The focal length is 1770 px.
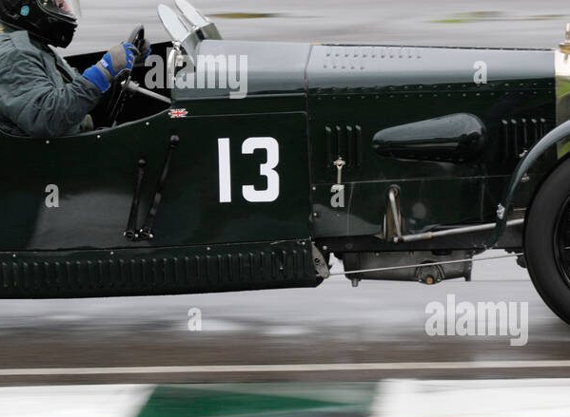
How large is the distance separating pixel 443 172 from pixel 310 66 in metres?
0.64

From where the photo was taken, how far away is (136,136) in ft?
21.7

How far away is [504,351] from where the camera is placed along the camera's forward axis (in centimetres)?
681

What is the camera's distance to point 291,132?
6601 mm

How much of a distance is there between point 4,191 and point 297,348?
130 cm

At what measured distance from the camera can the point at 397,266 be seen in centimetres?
678

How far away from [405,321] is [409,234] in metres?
0.64

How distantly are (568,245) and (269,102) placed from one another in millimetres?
1232

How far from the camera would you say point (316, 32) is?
12.6 m

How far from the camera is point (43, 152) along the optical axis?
664 centimetres

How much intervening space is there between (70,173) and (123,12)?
664 cm

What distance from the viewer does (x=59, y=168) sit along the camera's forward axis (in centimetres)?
665

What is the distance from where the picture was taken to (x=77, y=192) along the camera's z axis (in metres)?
6.67

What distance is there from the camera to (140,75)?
7.09 m

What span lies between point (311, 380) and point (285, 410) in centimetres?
39

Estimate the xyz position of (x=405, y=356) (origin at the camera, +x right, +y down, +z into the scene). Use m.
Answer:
(0.46, 0.56, 6.80)

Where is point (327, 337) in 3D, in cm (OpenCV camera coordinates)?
(17, 51, 708)

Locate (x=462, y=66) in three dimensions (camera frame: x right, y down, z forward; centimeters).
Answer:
(67, -54, 672)
